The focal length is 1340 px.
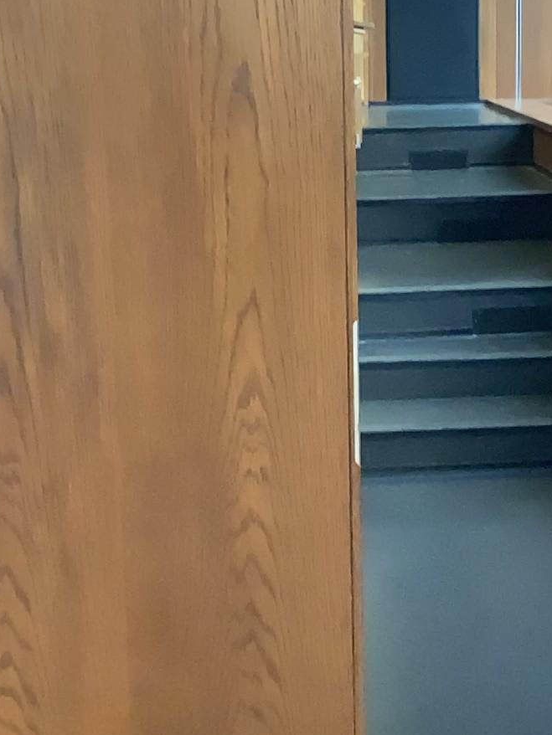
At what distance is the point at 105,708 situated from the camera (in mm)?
2037

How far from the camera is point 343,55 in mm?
1795

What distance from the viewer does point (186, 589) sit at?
6.53 feet

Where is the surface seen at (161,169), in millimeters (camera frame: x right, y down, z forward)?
(-156, -270, 1827)

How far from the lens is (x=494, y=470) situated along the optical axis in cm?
437

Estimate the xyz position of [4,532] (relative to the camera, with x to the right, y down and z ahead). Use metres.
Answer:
(-0.38, 0.23, 1.96)

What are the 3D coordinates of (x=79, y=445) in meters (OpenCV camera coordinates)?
(-0.27, 0.11, 1.93)

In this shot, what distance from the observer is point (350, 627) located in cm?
201

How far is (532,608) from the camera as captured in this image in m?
3.48

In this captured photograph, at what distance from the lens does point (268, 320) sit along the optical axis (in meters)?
1.88

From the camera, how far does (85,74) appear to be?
1793mm

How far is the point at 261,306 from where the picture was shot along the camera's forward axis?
1.88 m
